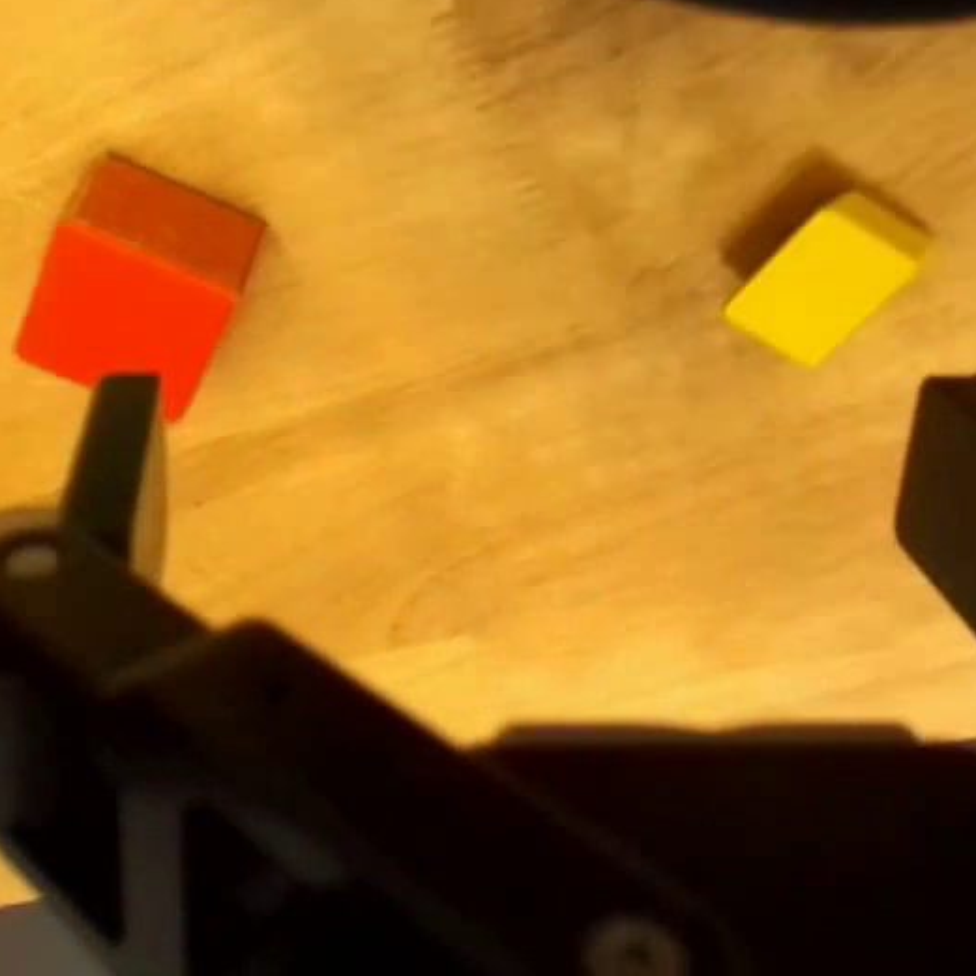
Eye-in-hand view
Measured end to end, the pale yellow block at column 842, row 266 is approximately three centimetres.
The real-world width of the plain red block at column 150, row 251 is close to four centimetres.
The distance between the lens and the plain red block at column 150, row 251 is twenty-six centimetres.
